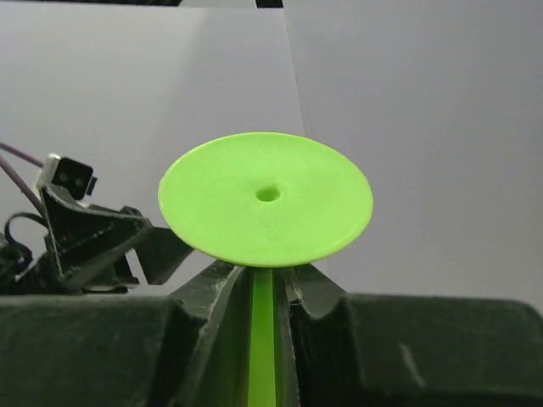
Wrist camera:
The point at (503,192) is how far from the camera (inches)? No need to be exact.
22 inches.
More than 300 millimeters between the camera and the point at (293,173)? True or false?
False.
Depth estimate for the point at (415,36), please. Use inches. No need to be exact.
24 inches.
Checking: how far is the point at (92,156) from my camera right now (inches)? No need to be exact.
26 inches.
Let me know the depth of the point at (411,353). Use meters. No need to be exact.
0.03 meters.
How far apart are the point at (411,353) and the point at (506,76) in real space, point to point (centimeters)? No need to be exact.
63 centimeters.
